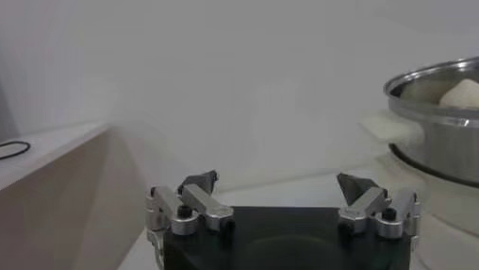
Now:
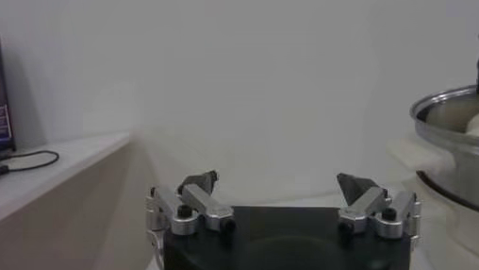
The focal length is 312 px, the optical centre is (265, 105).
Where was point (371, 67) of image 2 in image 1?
[349, 49]
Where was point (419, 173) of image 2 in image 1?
[391, 146]
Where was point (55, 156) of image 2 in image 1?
[26, 146]
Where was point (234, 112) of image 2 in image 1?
[212, 98]
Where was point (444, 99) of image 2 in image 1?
[416, 77]
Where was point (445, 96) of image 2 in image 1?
[417, 74]
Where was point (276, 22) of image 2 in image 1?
[253, 5]
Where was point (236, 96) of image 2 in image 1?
[214, 81]
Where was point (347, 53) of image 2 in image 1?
[324, 35]
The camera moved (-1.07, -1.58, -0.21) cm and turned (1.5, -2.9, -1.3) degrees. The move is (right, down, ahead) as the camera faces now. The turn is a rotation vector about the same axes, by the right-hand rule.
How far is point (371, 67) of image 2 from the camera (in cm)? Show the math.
In image 1: (349, 49)
Lens distortion: small
Corrected for the turn = (349, 49) rotated by (-1.5, 2.9, 1.3) degrees = (367, 59)
Parallax in y = 59 - 67 = -8 px, too small to triangulate
Estimated depth ≈ 62.2 cm
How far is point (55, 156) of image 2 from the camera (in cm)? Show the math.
In image 1: (26, 146)
Lens distortion: small
Corrected for the turn = (26, 146) rotated by (-1.5, 2.9, 1.3) degrees = (48, 148)
Parallax in y = 148 - 156 = -8 px, too small to triangulate
Estimated depth ≈ 58.1 cm
